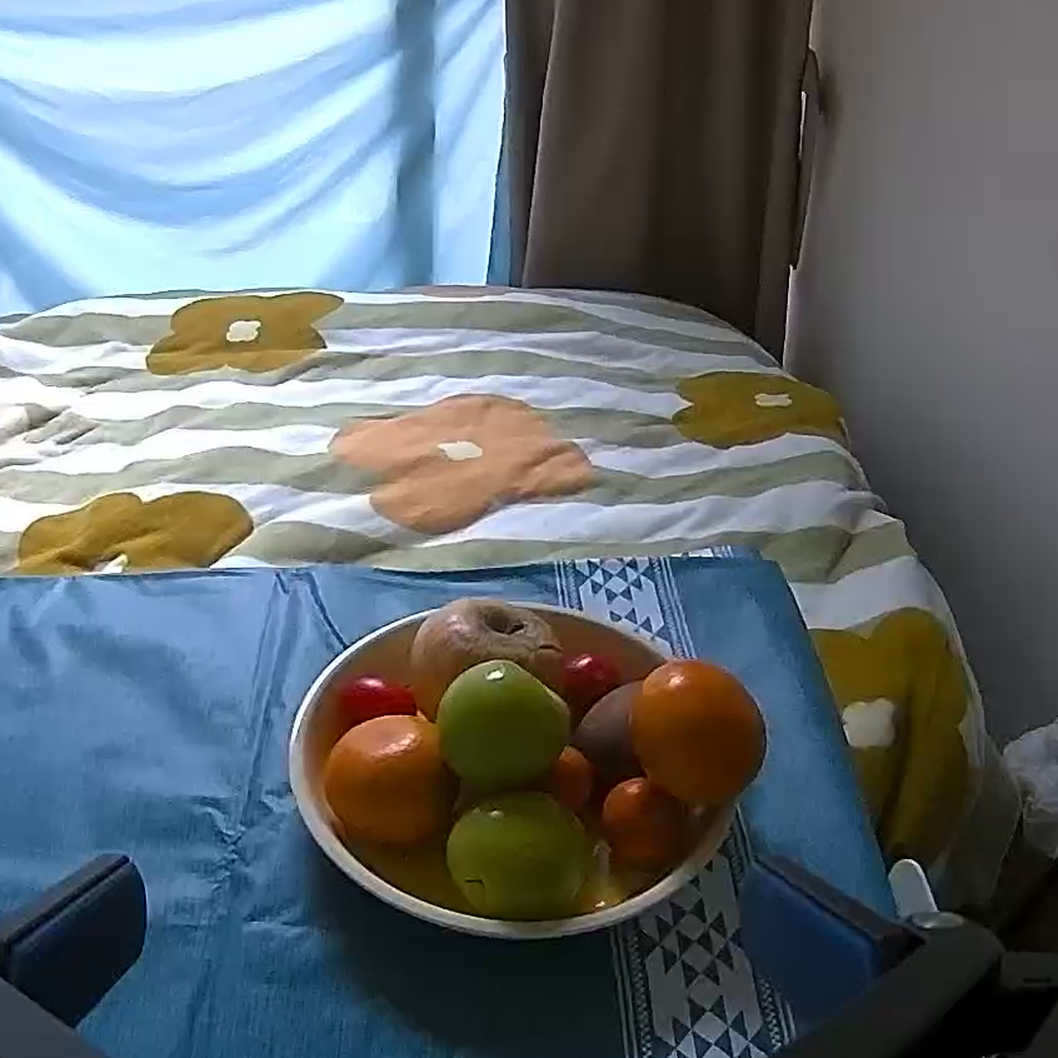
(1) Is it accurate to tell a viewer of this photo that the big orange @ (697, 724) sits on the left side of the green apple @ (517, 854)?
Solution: No
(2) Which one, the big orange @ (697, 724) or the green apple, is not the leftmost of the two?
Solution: The big orange
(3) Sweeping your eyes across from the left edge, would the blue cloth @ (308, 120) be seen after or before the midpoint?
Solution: Before
